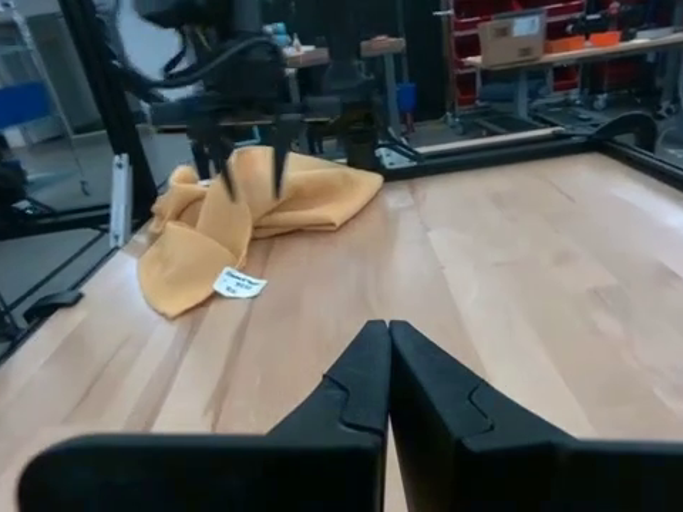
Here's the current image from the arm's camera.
Which object has the greater depth, the spot at (78, 162) or the spot at (522, 182)? Use a full sentence.
Of the spot at (78, 162) and the spot at (522, 182), the one with the larger depth is the spot at (78, 162).
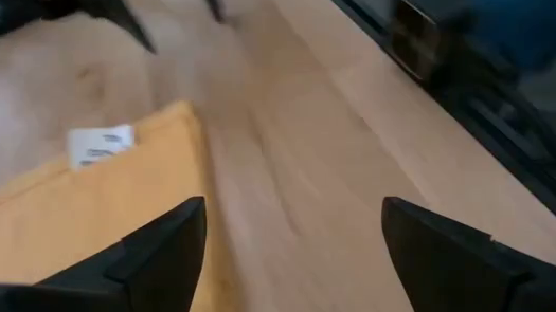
Which object has the greater depth, the spot at (427, 252) or the spot at (25, 274)? Use a full sentence.
Of the spot at (427, 252) and the spot at (25, 274), the one with the larger depth is the spot at (25, 274).
